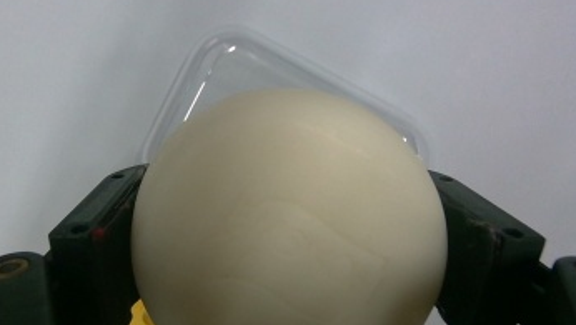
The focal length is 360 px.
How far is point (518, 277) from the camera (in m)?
0.068
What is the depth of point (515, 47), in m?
0.182
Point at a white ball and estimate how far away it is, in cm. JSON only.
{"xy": [290, 230], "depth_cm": 6.7}
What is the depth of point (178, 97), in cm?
20.5
